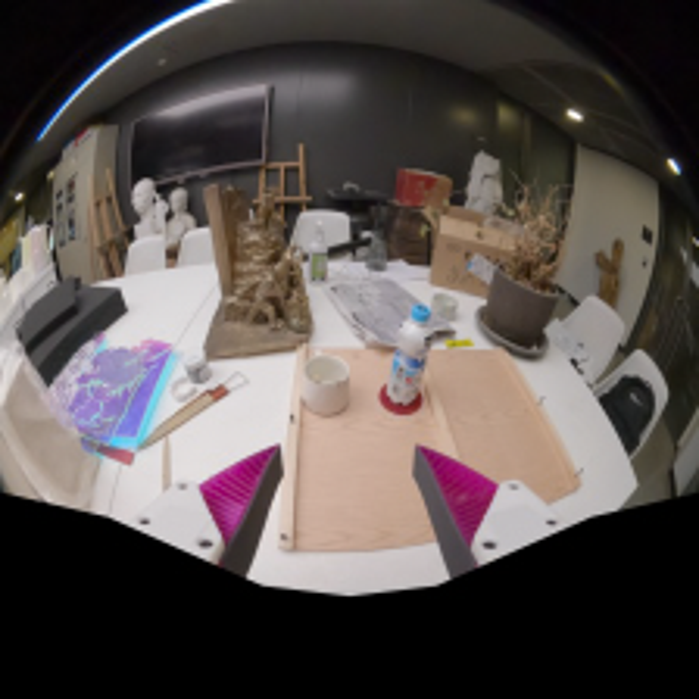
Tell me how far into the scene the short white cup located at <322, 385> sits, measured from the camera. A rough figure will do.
approximately 45 centimeters
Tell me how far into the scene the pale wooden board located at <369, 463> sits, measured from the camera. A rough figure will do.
approximately 43 centimeters
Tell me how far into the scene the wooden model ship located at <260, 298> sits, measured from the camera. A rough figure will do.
approximately 62 centimeters
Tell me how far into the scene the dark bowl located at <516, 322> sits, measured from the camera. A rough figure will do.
approximately 67 centimeters
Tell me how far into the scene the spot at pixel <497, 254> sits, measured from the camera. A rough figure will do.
approximately 86 centimeters
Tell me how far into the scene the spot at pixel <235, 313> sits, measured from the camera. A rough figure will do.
approximately 67 centimeters
